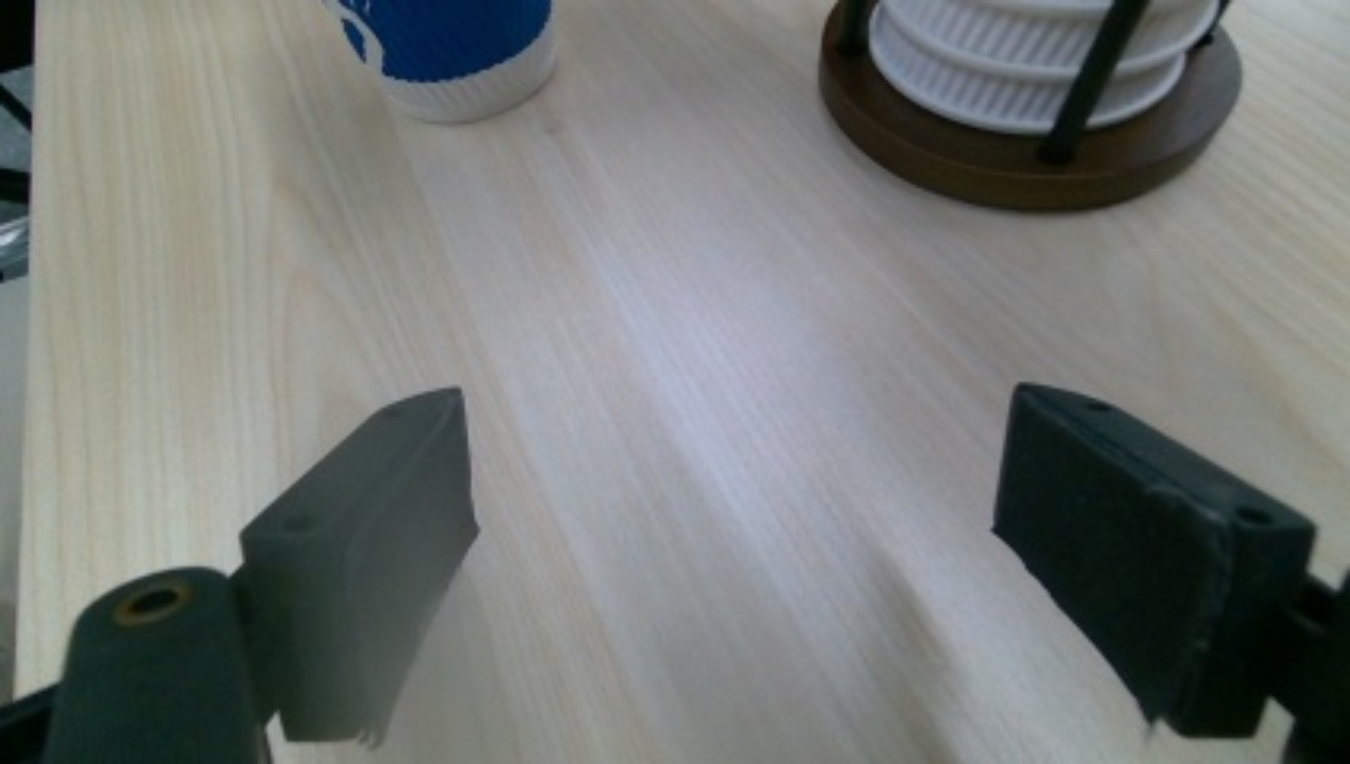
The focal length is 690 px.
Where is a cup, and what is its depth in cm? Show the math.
Pixel: (456, 55)
Edges: (364, 62), (552, 62)
Span in pixels = 552 - 364 = 188 px
True span ≈ 5.4 cm
Distance from the camera = focal length · true span / span in pixels = 690 · 5.4 / 188 = 19.8 cm
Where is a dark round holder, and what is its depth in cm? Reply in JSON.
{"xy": [975, 167], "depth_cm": 16.8}
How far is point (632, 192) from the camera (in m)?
0.190
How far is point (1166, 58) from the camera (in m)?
0.154
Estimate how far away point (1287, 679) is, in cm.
6.3
